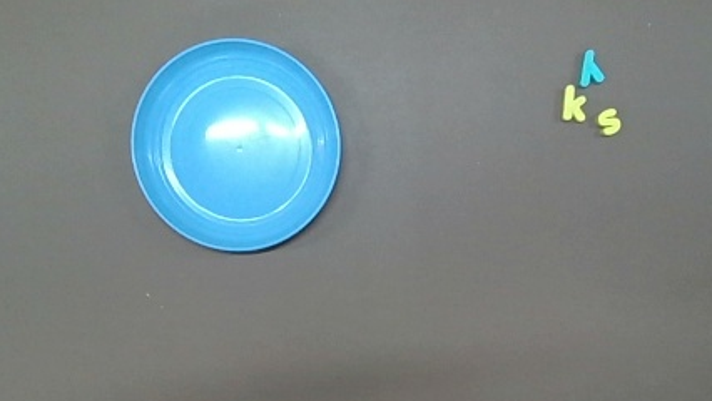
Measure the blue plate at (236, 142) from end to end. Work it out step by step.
Real size ≈ 19.8 cm
Edges: (236, 39), (236, 251)
Apparent size = 251 − 39 = 212 px
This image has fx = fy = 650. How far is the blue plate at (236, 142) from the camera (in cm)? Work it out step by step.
Distance = focal length × real size ÷ apparent size = 650 × 19.8 ÷ 212 = 60.7 cm
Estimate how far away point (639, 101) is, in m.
0.63
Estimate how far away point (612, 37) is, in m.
0.62
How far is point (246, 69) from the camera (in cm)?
61.5
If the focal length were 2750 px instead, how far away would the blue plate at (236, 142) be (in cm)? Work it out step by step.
Distance = focal length × real size ÷ apparent size = 2750 × 19.8 ÷ 212 = 256.8 cm
